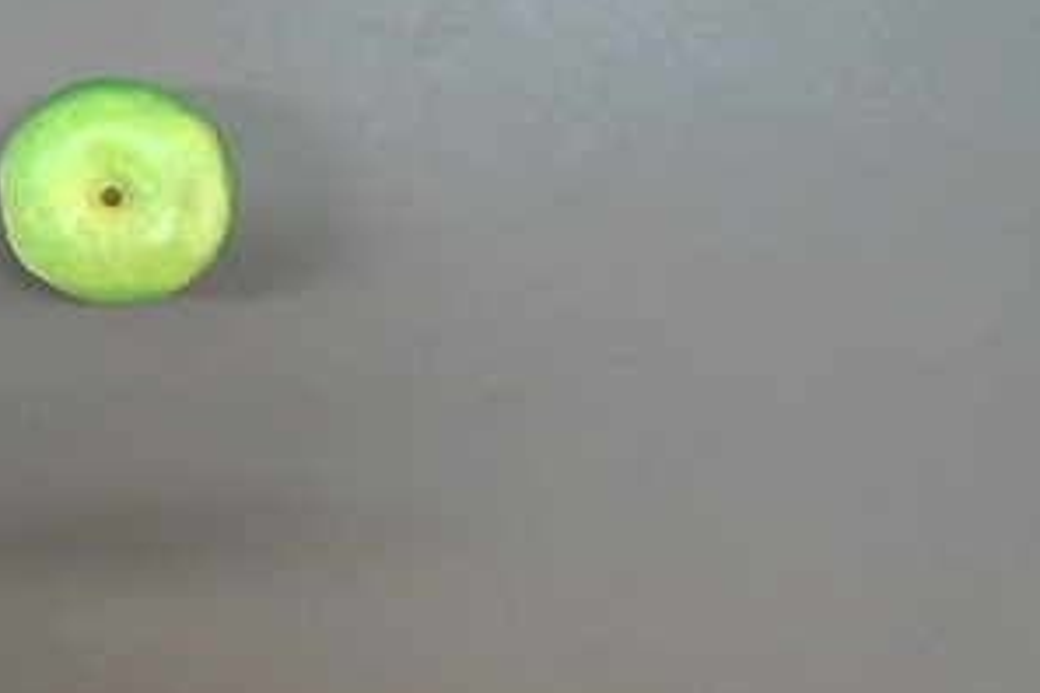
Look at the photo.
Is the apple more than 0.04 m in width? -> Yes
